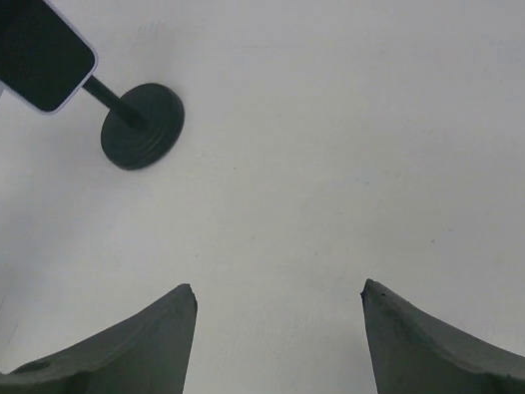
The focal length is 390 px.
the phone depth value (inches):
12.1
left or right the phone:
left
